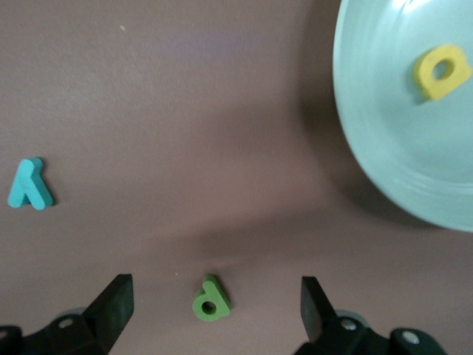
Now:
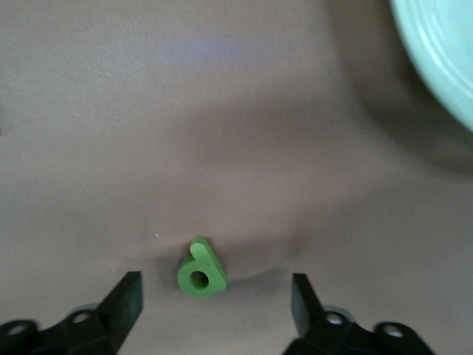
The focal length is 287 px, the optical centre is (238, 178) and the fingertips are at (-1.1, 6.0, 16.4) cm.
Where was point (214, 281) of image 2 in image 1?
[221, 307]
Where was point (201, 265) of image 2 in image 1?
[210, 297]
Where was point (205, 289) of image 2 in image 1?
[213, 314]
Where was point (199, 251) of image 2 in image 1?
[209, 286]
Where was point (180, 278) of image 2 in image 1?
[194, 307]
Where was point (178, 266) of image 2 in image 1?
[193, 297]
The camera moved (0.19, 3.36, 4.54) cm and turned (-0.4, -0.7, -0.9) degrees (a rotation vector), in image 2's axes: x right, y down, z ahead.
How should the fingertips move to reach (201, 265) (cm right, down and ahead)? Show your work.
In image 1: (210, 297)
Lens distortion: small
Without the rotation = (210, 297) rotated by (0.4, 0.7, 0.9) degrees = (212, 294)
Parallax in y = 294 - 265 = 29 px
Pixels from centre = 294 - 178 = 116 px
Depth = (focal length × move down - pixels from centre × move ahead) / parallax = (287 × 3.36 - 116 × 4.54) / 29 = (964.32 - 526.64) / 29 = 437.68 / 29 = 15.1 cm
Right of the camera = (x - centre x) × depth / focal length = (201 - 238) × 15.1 / 287 = -1.9 cm
Down from the camera = (y - centre y) × depth / focal length = (265 - 178) × 15.1 / 287 = 4.6 cm
Offset = (right, down, depth) - fingertips = (-1.9, 4.6, 15.1) - (-1.1, 6.0, 16.4) = (-0.8, -1.4, -1.3) cm
Would the fingertips close on that exact spot? maybe
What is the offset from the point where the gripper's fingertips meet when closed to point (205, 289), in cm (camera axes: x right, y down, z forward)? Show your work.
In image 1: (213, 314)
Lens distortion: small
Without the rotation = (213, 314) rotated by (0.4, 0.7, 0.9) degrees = (214, 311)
Parallax in y = 311 - 289 = 22 px
Pixels from centre = 311 - 178 = 133 px
Depth = (focal length × move down - pixels from centre × move ahead) / parallax = (287 × 3.36 - 133 × 4.54) / 22 = (964.32 - 603.82) / 22 = 360.5 / 22 = 16.4 cm
Right of the camera = (x - centre x) × depth / focal length = (205 - 238) × 16.4 / 287 = -1.9 cm
Down from the camera = (y - centre y) × depth / focal length = (289 - 178) × 16.4 / 287 = 6.3 cm
Offset = (right, down, depth) - fingertips = (-1.9, 6.3, 16.4) - (-1.1, 6.0, 16.4) = (-0.8, 0.3, 0.0) cm
Would the fingertips close on that exact spot? yes
